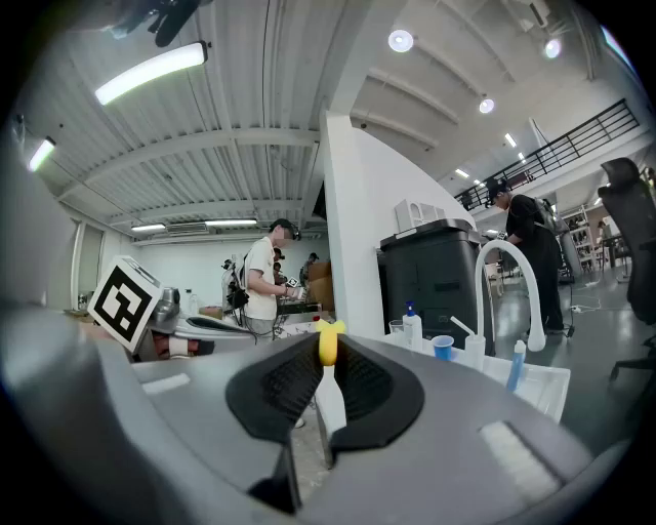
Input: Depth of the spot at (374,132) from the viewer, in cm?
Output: 382.0
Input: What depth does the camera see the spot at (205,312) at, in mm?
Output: 2978
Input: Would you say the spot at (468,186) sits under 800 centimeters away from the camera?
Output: yes
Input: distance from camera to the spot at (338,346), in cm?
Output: 9.5
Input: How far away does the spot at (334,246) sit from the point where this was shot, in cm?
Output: 102.7
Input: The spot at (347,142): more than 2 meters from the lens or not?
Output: no
